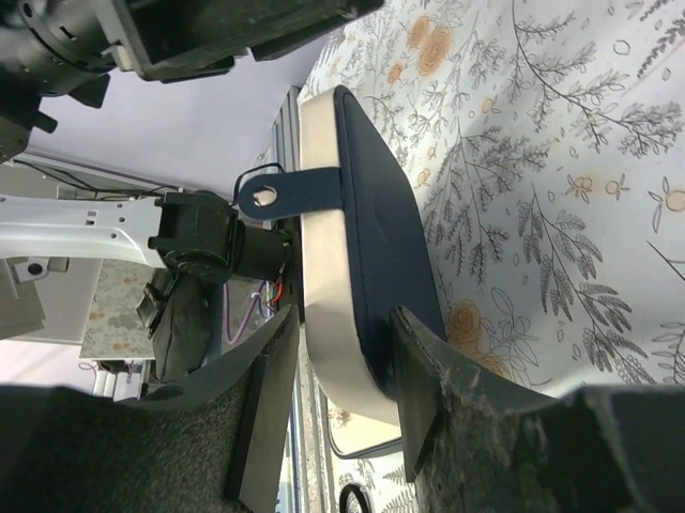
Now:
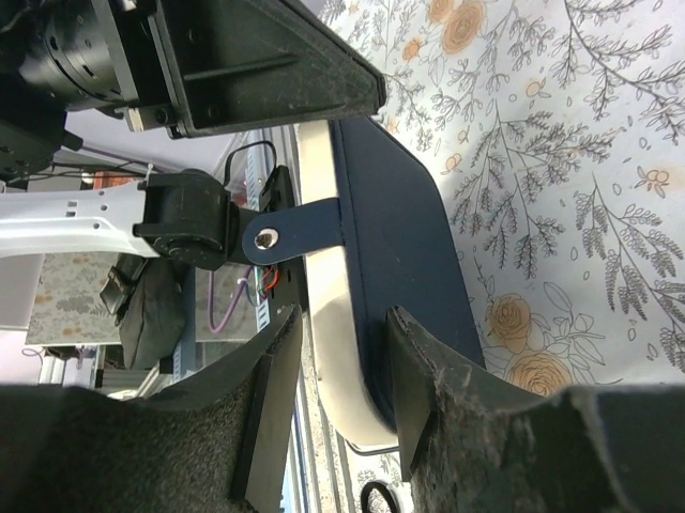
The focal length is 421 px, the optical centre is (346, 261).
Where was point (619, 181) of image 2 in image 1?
[552, 188]
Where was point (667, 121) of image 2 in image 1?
[591, 130]
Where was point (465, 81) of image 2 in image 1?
[434, 101]
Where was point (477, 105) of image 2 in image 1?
[444, 122]
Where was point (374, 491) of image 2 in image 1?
[351, 493]
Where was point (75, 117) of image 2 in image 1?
[114, 147]
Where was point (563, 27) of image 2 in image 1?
[512, 47]
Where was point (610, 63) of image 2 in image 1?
[548, 79]
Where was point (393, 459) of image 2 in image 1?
[367, 462]
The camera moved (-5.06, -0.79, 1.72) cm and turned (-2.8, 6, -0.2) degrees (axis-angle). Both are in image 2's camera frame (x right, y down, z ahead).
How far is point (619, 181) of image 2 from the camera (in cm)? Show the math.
Same point in image 1: (552, 188)
Lens distortion: small
Corrected for the turn = (552, 188) rotated by (2.8, -6, 0.2) degrees = (502, 171)
Disparity in x = 502 - 619 = -117 px
Pixels from centre = 502 - 346 = 156 px
Depth = (focal length · move right - pixels from centre · move ahead) / disparity = (421 · (-5.06) - 156 · 1.72) / (-117) = (-2130.26 - 268.32) / (-117) = -2398.58 / (-117) = 20.5 cm
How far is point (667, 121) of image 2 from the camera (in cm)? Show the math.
Same point in image 1: (591, 130)
Lens distortion: small
Corrected for the turn = (591, 130) rotated by (2.8, -6, 0.2) degrees = (539, 115)
Disparity in x = 539 - 667 = -128 px
Pixels from centre = 539 - 346 = 193 px
Depth = (focal length · move right - pixels from centre · move ahead) / disparity = (421 · (-5.06) - 193 · 1.72) / (-128) = (-2130.26 - 331.96) / (-128) = -2462.22 / (-128) = 19.2 cm
